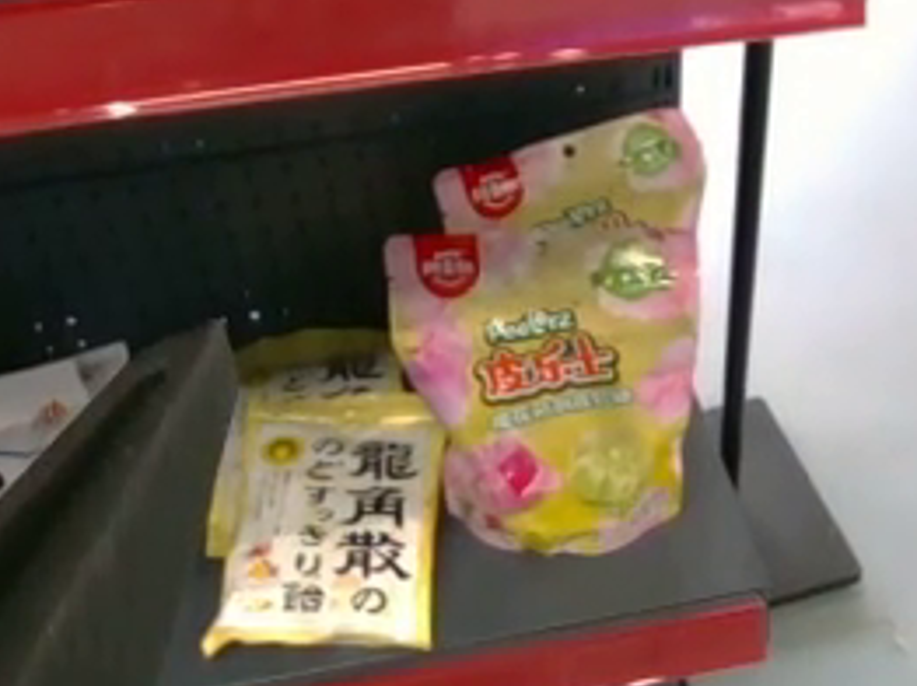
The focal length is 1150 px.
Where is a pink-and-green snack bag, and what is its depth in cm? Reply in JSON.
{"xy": [540, 327], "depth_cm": 62.9}
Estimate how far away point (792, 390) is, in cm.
152.8
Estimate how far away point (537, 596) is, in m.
0.691
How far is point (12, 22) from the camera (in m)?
0.351
